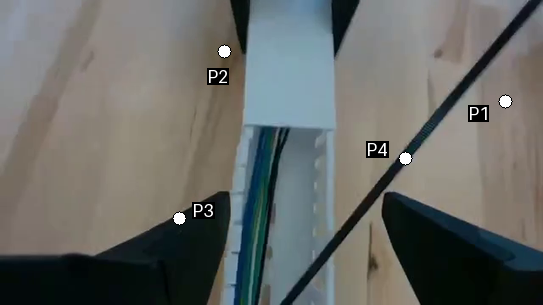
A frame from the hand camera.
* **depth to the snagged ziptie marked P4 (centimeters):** 20.2
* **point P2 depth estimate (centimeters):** 20.7
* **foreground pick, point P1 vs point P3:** point P3
